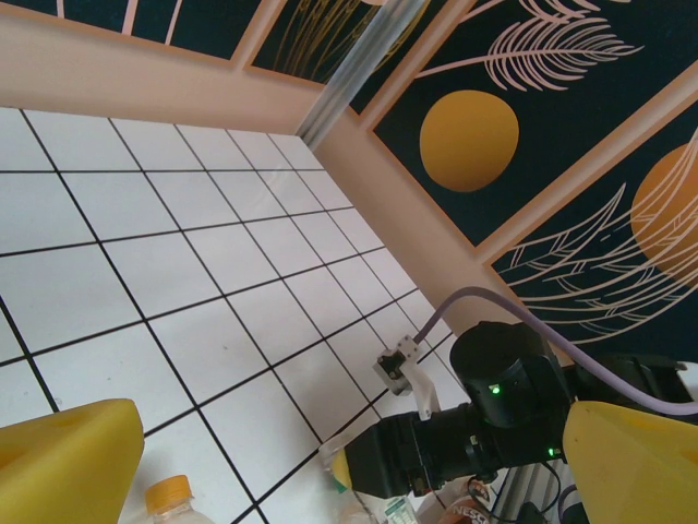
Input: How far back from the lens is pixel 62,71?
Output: around 0.492 m
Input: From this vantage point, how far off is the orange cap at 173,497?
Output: around 0.301 m
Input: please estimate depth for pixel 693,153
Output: around 0.600 m
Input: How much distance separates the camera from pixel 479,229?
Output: around 0.784 m
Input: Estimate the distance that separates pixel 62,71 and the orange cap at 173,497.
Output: around 0.477 m
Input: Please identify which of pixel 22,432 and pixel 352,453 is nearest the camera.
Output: pixel 22,432
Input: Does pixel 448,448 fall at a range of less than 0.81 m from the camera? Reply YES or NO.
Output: YES
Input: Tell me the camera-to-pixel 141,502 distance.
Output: around 0.323 m
